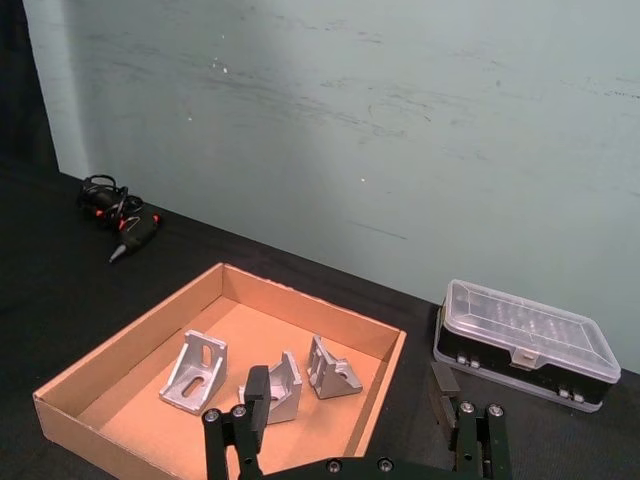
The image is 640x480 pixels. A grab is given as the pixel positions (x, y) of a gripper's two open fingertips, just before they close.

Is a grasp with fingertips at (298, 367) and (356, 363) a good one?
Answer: Yes

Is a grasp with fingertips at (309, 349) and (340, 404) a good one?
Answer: Yes

